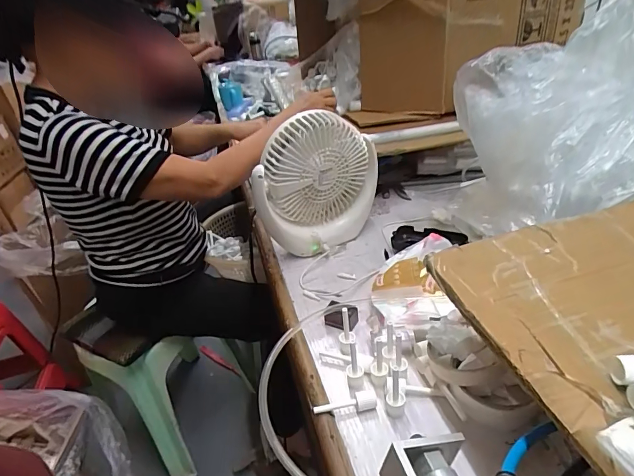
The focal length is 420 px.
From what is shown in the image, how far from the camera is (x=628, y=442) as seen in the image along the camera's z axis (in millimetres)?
227

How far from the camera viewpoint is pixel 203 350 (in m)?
1.490

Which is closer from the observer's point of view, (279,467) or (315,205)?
(315,205)

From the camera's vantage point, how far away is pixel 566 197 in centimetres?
47.7

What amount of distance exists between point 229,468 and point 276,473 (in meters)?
0.152

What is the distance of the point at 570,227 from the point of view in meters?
0.417

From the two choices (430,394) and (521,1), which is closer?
(430,394)

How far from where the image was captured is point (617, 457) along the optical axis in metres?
0.224

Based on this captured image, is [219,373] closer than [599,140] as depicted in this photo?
No

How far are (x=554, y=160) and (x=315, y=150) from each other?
0.301 m

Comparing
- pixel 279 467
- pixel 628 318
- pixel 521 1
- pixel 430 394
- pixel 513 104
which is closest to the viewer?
pixel 628 318

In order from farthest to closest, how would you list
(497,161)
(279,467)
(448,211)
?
(279,467), (448,211), (497,161)

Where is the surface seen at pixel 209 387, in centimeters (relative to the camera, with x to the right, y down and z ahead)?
(-36.4, 50.5, 141.2)

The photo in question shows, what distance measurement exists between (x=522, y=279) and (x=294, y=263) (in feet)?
1.215

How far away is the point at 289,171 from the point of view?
599mm

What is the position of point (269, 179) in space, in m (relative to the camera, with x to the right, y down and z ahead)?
(-0.069, -0.085, 0.608)

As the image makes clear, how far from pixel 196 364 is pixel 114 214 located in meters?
0.852

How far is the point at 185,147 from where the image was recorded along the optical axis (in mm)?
1037

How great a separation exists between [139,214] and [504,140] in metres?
0.629

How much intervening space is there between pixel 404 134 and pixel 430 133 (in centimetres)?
4.6

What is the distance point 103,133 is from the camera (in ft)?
2.168

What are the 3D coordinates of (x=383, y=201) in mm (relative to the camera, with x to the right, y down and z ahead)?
(129, -70, 806)

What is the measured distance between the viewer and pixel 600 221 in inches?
16.48
